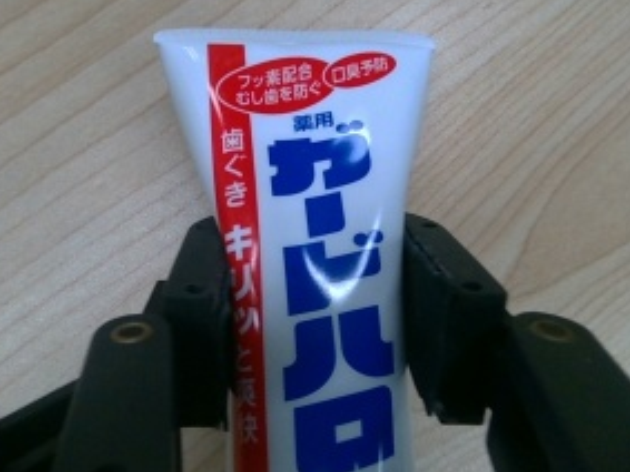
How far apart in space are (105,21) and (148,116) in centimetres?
2.8

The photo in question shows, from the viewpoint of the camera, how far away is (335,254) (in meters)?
0.08

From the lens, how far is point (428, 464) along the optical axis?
12.0 cm

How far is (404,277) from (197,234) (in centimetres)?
3.9

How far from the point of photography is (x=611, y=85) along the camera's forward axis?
0.449ft

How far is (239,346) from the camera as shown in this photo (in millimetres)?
81

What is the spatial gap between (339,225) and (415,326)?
2.2cm

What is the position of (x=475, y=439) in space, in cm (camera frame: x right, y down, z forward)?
(3.8, 4.9, 12.2)

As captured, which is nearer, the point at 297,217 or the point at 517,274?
the point at 297,217

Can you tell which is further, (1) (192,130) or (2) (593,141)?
(2) (593,141)

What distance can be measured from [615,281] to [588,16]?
71 mm

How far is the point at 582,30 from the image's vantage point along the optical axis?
0.14m

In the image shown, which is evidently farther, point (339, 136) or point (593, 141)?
point (593, 141)

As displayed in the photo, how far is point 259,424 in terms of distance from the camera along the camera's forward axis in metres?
0.08

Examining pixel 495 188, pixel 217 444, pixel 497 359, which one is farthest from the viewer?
pixel 495 188

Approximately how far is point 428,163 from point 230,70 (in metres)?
0.07

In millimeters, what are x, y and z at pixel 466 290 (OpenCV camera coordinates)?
(22, 8, 74)

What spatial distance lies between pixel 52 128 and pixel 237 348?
0.08 m

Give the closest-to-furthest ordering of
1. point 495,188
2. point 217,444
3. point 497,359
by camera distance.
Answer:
point 497,359 → point 217,444 → point 495,188

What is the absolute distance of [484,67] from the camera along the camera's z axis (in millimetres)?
132

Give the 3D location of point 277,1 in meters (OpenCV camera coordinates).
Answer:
(-0.010, -0.062, 0.125)

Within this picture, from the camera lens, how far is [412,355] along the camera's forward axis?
0.09m

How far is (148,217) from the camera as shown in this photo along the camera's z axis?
11.5 cm
